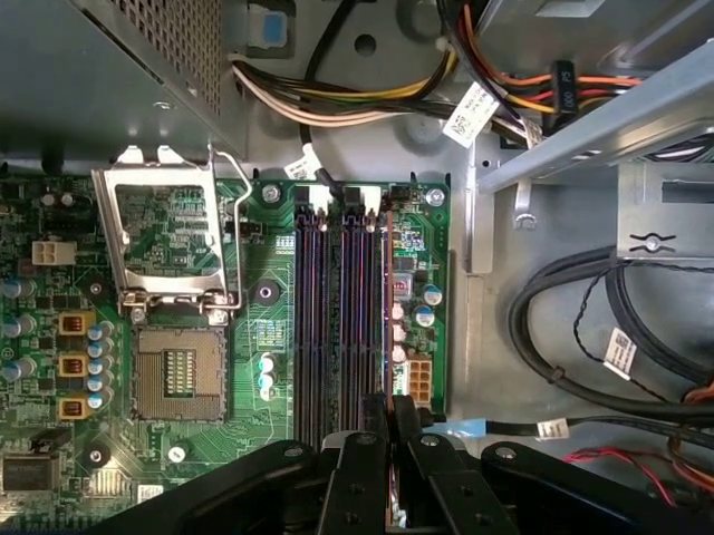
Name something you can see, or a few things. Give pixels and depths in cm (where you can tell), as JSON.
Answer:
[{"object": "socket", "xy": [180, 385], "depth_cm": 19.5}, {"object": "ram", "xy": [389, 336]}]

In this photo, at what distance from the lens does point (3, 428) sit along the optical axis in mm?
194

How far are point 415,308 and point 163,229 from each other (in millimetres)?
115

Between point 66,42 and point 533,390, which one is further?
point 533,390

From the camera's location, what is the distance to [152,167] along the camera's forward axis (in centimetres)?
16.6

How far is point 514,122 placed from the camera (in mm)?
178

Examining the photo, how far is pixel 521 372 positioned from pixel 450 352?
38mm

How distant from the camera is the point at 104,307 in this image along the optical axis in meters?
0.193

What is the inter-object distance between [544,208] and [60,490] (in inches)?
10.11

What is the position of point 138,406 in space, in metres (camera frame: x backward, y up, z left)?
(-0.194, -0.059, 0.097)

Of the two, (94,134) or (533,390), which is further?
(533,390)

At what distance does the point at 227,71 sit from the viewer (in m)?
0.168

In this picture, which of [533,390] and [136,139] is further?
[533,390]

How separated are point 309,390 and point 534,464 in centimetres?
11.0

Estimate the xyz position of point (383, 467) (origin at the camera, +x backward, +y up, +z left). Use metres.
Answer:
(-0.100, -0.044, -0.006)

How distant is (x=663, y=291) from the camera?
20.8cm

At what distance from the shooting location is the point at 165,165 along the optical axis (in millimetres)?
167

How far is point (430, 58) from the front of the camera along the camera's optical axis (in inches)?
7.93
